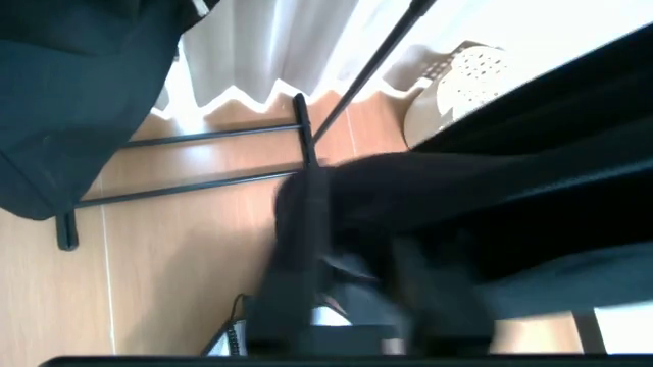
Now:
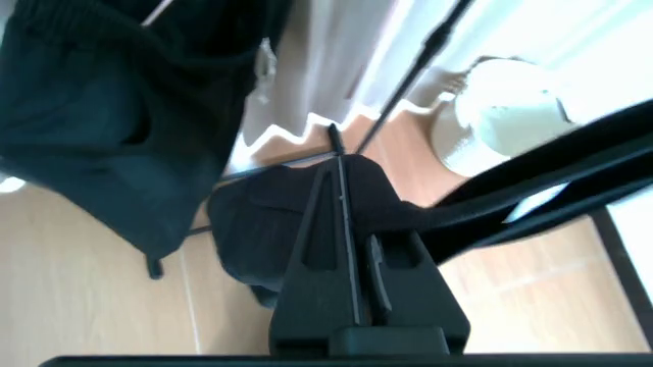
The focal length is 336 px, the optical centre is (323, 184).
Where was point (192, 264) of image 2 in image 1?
[115, 234]
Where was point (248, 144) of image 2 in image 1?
[200, 104]
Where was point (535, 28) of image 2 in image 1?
[528, 16]
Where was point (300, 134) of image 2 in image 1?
[262, 101]
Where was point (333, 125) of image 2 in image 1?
[300, 96]
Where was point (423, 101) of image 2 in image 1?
[401, 83]
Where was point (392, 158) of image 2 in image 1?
[360, 140]
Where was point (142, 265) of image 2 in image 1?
[52, 233]
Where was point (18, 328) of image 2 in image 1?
out of view
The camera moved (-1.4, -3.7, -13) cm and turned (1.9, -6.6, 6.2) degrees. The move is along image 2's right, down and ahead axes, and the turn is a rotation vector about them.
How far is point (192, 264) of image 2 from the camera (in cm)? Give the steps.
In image 1: (115, 234)
Lens distortion: small
Without the rotation = (115, 234) rotated by (-1.9, 6.6, -6.2) degrees = (171, 261)
Parallax in x = 171 - 192 = -21 px
Pixels from centre = 171 - 323 = -152 px
Depth = (focal length * move right - pixels from centre * move ahead) / parallax = (336 * (-1.4) - (-152) * (-13)) / (-21) = (-470.4 - 1976) / (-21) = -2446.4 / (-21) = 116.5 cm
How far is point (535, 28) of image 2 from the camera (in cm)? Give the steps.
In image 1: (528, 16)
Lens distortion: small
Without the rotation = (528, 16) rotated by (-1.9, 6.6, -6.2) degrees = (560, -7)
Parallax in y = -7 - 28 = -35 px
Pixels from centre = -7 - 184 = -191 px
Depth = (focal length * move down - pixels from centre * move ahead) / parallax = (336 * (-3.7) - (-191) * (-13)) / (-35) = (-1243.2 - 2483) / (-35) = -3726.2 / (-35) = 106.5 cm
